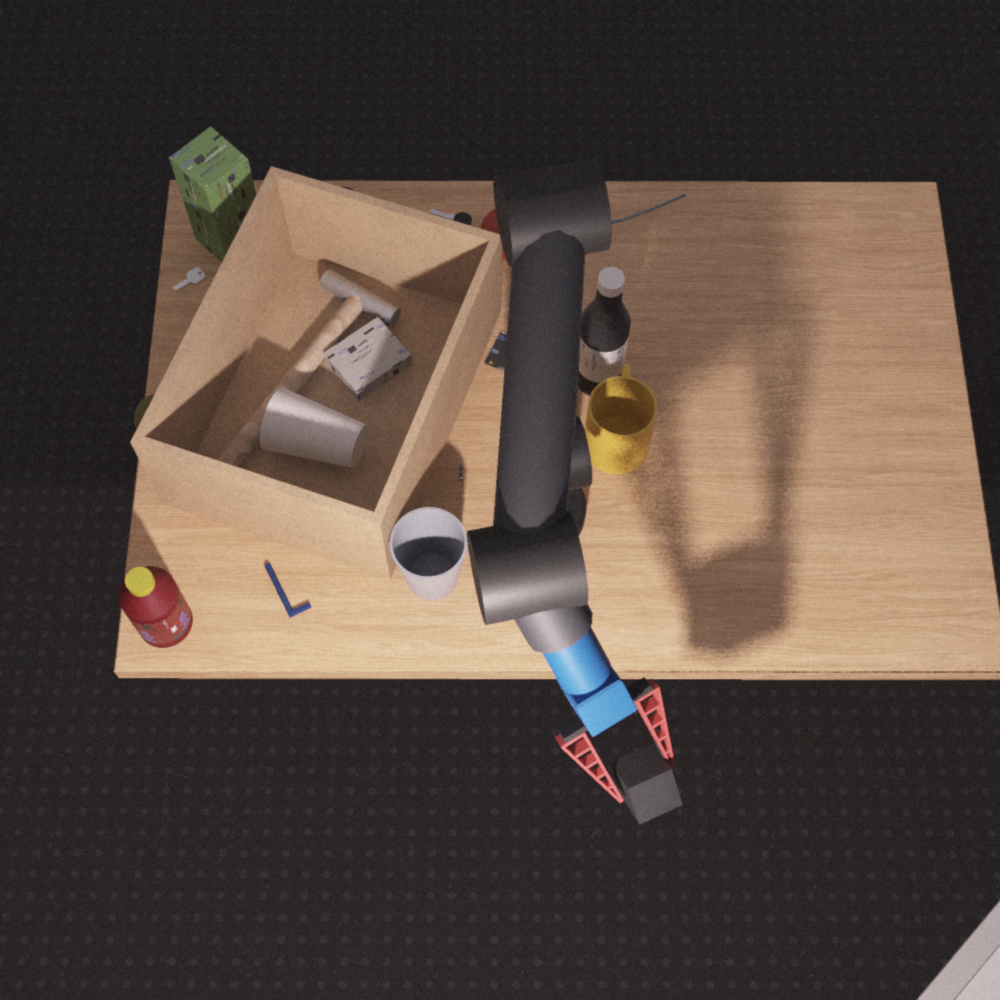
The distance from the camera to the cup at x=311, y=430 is 1.74 meters.
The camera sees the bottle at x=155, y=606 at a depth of 1.61 meters.
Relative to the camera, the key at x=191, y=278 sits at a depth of 1.90 meters.
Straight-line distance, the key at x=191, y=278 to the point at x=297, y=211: 0.19 meters.
